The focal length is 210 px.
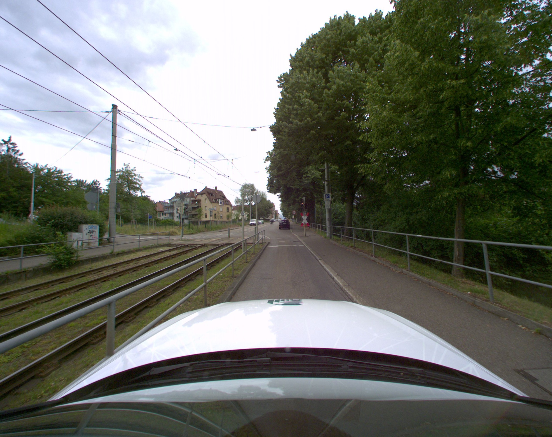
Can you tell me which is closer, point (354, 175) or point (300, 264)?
point (300, 264)

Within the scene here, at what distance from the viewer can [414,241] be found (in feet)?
23.0

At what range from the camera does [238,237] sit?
21.9 metres

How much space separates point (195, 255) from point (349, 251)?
8723 millimetres

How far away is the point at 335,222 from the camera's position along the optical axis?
2123cm

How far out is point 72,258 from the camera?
9584 mm

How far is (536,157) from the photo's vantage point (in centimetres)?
377

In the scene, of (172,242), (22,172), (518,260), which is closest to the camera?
(518,260)

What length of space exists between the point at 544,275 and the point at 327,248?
6.80m

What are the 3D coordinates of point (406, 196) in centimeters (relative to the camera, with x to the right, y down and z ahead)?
(521, -87, 827)

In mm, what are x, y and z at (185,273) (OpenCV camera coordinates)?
(-3564, 2132, 8502)

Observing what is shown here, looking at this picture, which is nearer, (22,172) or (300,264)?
(300,264)

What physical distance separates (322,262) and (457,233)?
13.7ft

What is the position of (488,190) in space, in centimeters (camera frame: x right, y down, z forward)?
(467, -61, 450)

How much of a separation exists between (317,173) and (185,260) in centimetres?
1761

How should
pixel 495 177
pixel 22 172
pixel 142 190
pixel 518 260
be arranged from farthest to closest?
1. pixel 142 190
2. pixel 22 172
3. pixel 518 260
4. pixel 495 177

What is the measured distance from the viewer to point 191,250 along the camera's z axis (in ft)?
47.4

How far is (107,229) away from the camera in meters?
15.9

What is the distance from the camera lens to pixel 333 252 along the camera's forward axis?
9096mm

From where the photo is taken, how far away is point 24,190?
38232 millimetres

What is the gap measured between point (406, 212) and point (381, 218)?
1542mm

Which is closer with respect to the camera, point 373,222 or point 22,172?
point 373,222

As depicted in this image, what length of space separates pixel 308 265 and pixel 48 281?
9.53 m
